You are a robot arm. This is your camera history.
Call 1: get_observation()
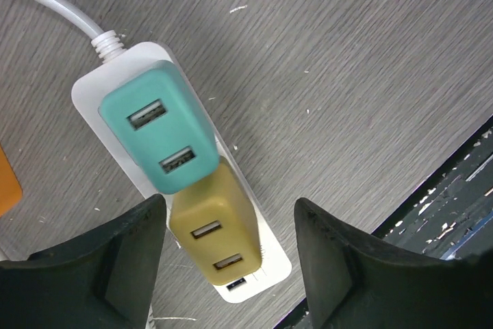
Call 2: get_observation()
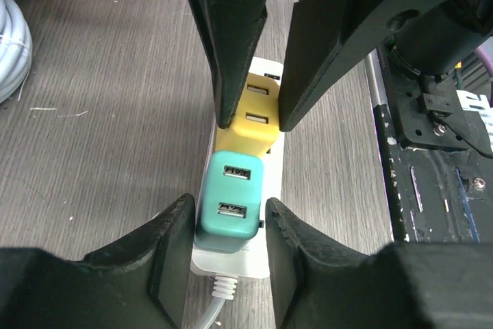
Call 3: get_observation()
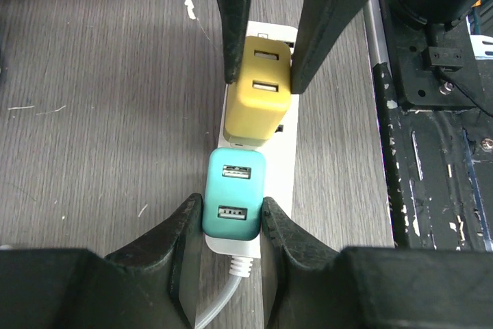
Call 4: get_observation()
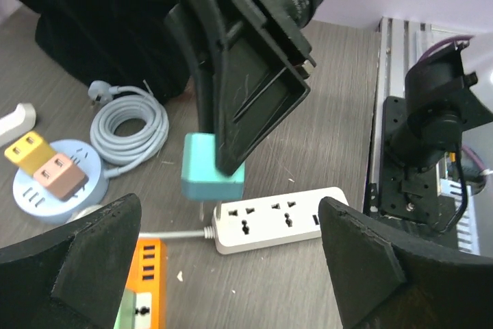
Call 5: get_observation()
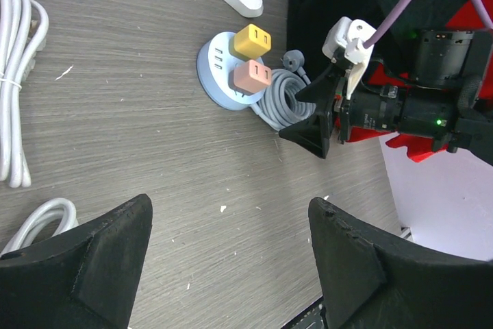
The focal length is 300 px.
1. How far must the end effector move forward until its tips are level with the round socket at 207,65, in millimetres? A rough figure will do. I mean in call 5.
271mm.
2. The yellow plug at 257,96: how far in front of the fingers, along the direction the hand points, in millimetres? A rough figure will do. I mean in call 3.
27mm.
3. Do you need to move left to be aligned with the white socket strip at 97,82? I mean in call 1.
Yes.
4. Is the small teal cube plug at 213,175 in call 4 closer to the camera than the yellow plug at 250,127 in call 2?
No.
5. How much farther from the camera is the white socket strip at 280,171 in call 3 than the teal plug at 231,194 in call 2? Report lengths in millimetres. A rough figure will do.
55mm.
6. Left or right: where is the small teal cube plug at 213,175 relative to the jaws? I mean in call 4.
Left.
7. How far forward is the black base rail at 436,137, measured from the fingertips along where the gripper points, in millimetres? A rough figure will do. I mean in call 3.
85mm.
